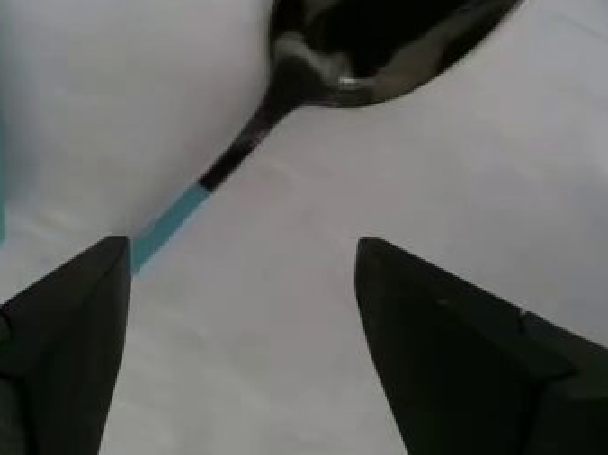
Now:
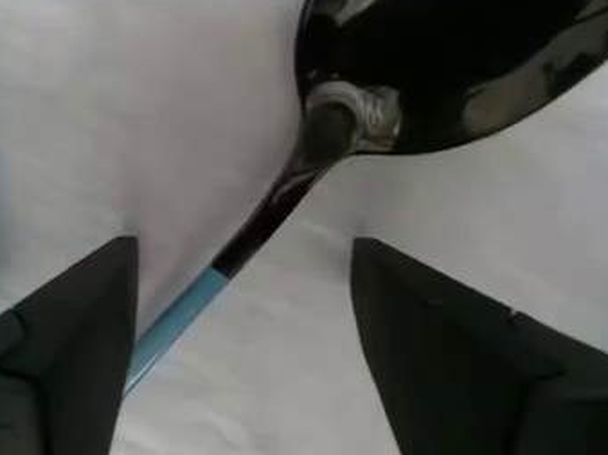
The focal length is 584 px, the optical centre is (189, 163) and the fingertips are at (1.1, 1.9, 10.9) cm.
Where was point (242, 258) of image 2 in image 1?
[221, 178]
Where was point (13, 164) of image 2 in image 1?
[42, 89]
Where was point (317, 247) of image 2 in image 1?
[275, 176]
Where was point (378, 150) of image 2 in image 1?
[325, 100]
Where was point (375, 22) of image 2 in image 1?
[332, 1]
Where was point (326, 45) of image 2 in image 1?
[295, 17]
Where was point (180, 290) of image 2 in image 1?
[171, 202]
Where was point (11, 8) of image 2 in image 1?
out of view
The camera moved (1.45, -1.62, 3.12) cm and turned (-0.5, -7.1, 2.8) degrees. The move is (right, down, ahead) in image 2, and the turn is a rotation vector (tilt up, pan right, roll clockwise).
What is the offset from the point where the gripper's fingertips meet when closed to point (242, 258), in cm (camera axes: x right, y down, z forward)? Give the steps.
Same point in image 1: (221, 178)
Lens distortion: small
With the camera's turn undone = (221, 178) rotated by (0.5, 7.1, -2.8) degrees = (295, 170)
Disparity in y = 170 − 258 = -88 px
Pixels from centre = 170 − 163 = 7 px
Depth = (focal length × move down − pixels from centre × move ahead) / disparity = (584 × (-1.62) − 7 × 3.12) / (-88) = (-946.08 − 21.84) / (-88) = -967.92 / (-88) = 11.0 cm
Right of the camera = (x − centre x) × depth / focal length = (242 − 189) × 11.0 / 584 = 1.0 cm
Down from the camera = (y − centre y) × depth / focal length = (258 − 163) × 11.0 / 584 = 1.8 cm
Offset = (right, down, depth) − fingertips = (1.0, 1.8, 11.0) − (1.1, 1.9, 10.9) = (-0.1, -0.1, 0.1) cm
Would closing now pinch that exact spot? yes
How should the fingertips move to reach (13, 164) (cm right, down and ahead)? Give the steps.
Same point in image 1: (42, 89)
Lens distortion: small
With the camera's turn undone = (42, 89) rotated by (0.5, 7.1, -2.8) degrees = (113, 91)
Disparity in x = 113 − 13 = 100 px
Pixels from centre = 113 − 189 = -76 px
Depth = (focal length × move right − pixels from centre × move ahead) / disparity = (584 × 1.45 − (-76) × 3.12) / 100 = (846.8 − (-237.12)) / 100 = 1083.92 / 100 = 10.8 cm
Right of the camera = (x − centre x) × depth / focal length = (13 − 189) × 10.8 / 584 = -3.3 cm
Down from the camera = (y − centre y) × depth / focal length = (164 − 163) × 10.8 / 584 = 0.0 cm
Offset = (right, down, depth) − fingertips = (-3.3, 0.0, 10.8) − (1.1, 1.9, 10.9) = (-4.4, -1.9, -0.1) cm
Would closing now pinch that exact spot? maybe
